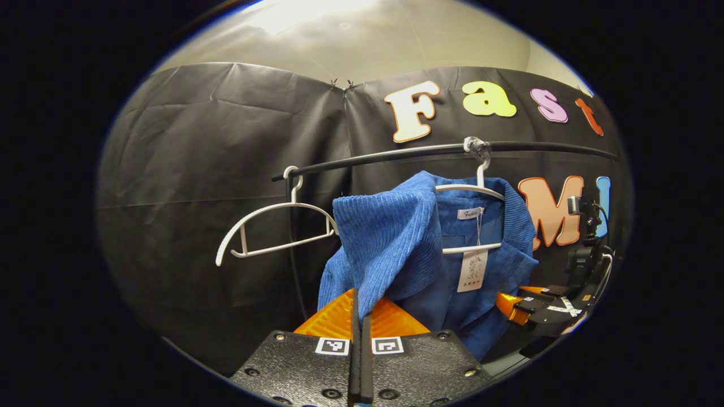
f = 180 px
**Roughly how far is point (262, 308) from point (387, 153) in the actual scene?
A: 254 cm
B: 62 cm
C: 125 cm
D: 514 cm**
B: 62 cm

**how far away is the black rail at (396, 154) from point (462, 99)
A: 263 cm
B: 62 cm
C: 128 cm**
B: 62 cm

**does the black rail at (396, 154) sit closer to the lens than point (356, 190) does
A: No
B: Yes**
B: Yes

